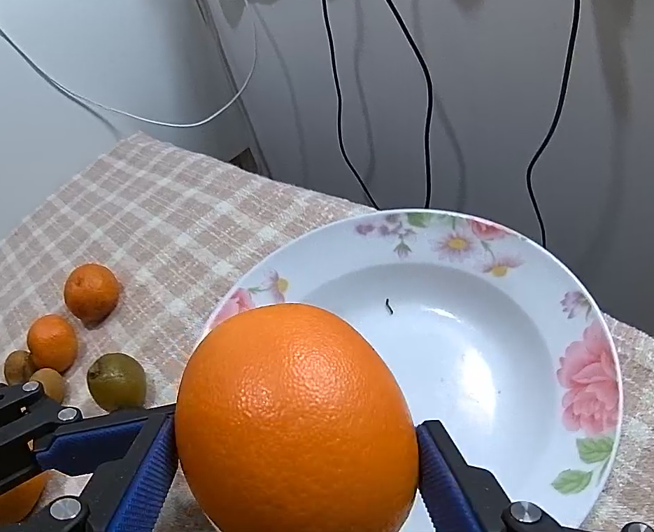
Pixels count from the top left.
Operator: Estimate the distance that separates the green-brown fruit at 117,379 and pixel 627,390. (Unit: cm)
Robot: 24.8
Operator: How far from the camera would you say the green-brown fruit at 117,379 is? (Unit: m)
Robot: 0.191
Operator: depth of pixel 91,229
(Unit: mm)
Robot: 343
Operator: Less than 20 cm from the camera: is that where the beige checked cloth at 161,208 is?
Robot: no
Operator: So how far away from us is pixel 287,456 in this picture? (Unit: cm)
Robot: 8.4
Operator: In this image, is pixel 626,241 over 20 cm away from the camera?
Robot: yes
